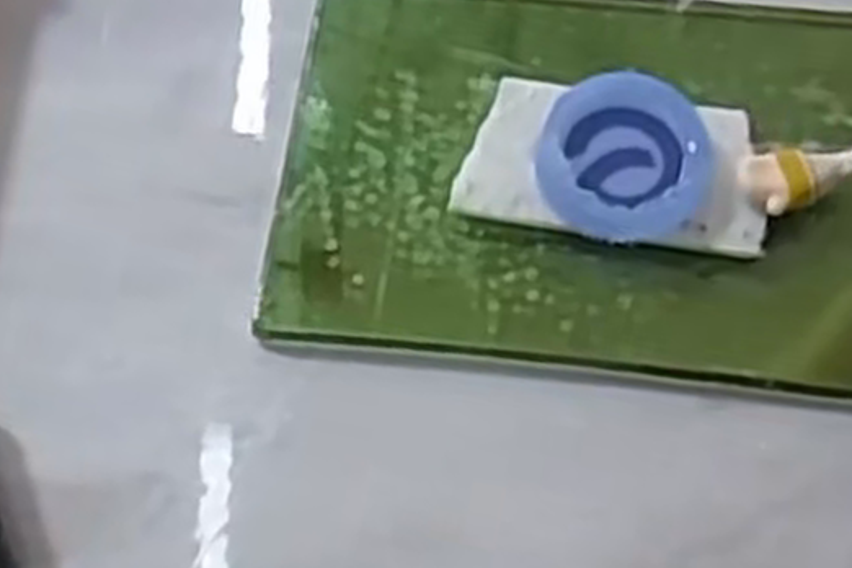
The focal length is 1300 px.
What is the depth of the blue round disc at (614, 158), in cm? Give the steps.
Opposite edges: (534, 160), (718, 160)
True span ≈ 2.8 cm
Apparent span = 718 − 534 = 184 px
Depth = focal length × true span ÷ apparent span = 1300 × 2.8 ÷ 184 = 19.8 cm
